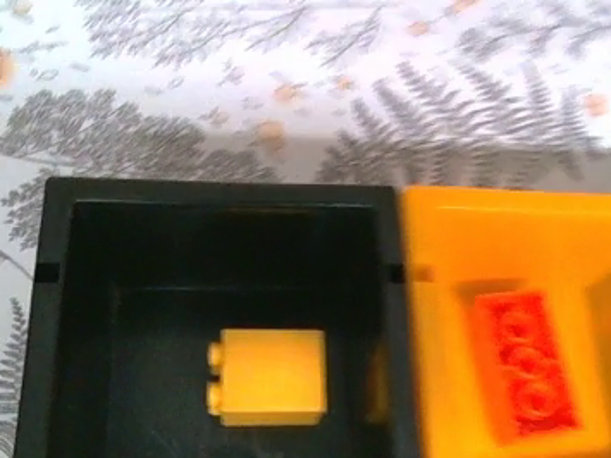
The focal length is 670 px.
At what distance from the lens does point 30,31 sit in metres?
0.352

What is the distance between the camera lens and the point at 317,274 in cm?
28.7

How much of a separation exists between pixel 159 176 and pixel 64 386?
0.133m

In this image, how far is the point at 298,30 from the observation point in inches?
14.58

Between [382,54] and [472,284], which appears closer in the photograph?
[472,284]

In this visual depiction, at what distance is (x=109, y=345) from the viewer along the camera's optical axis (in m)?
0.279

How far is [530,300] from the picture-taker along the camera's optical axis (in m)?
0.289

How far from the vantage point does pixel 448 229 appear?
0.251 m

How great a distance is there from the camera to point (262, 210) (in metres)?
0.237

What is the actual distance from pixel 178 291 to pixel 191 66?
0.123 m

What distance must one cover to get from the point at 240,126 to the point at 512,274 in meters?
0.150

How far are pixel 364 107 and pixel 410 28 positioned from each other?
0.205 feet

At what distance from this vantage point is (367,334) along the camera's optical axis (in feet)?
0.804

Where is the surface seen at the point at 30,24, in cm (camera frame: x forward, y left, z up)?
(35.4, 13.5, 10.0)

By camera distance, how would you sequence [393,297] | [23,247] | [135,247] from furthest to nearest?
[23,247] > [135,247] > [393,297]

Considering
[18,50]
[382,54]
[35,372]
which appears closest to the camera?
[35,372]

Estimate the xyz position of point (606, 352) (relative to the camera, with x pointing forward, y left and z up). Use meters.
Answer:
(0.292, -0.138, -0.056)

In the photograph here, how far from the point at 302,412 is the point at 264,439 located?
32mm

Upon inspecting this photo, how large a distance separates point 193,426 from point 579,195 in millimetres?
178

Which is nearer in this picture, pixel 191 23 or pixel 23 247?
pixel 23 247

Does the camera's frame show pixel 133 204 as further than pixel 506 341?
No

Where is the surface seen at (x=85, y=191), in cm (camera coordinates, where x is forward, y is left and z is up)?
(22.9, 7.2, 1.2)

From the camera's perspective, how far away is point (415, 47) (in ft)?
1.227
